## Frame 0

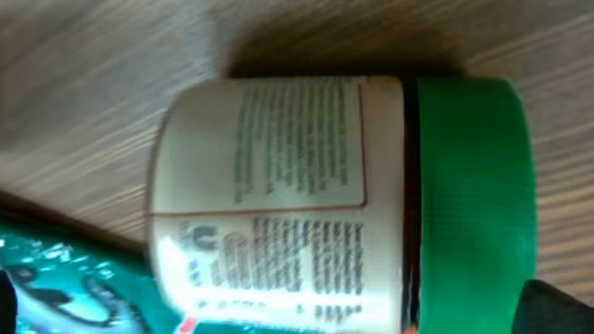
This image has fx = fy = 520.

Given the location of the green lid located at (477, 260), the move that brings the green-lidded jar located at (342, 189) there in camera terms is 30 mm to the right, 15 mm down and 2 mm back.
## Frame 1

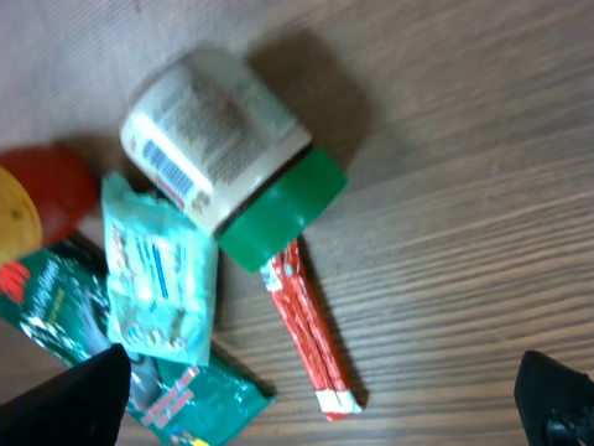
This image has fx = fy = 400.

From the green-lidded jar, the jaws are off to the right as seen in the photo.
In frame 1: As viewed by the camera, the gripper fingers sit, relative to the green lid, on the right.
